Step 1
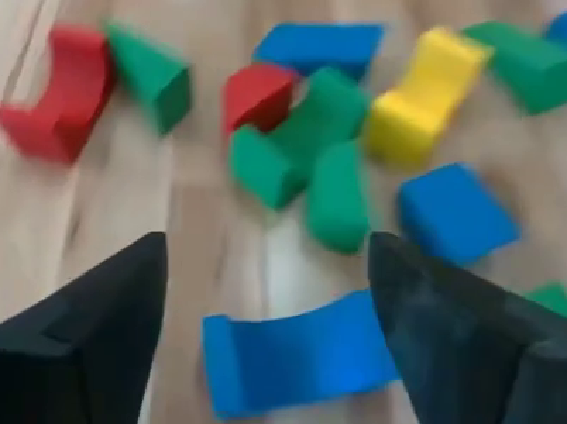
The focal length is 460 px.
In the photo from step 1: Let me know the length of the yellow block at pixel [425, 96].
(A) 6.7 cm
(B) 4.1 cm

(A)

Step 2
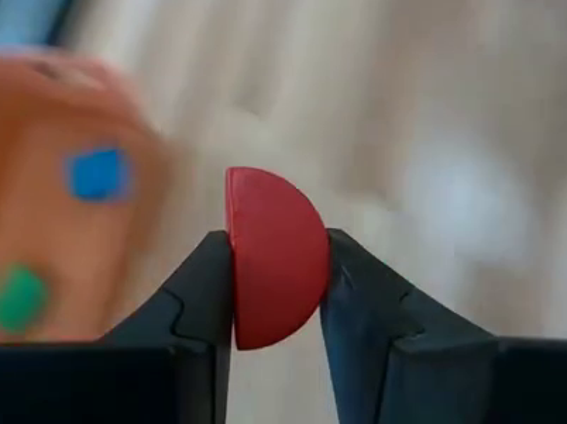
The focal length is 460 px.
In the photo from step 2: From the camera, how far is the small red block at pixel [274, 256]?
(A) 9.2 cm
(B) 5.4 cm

(A)

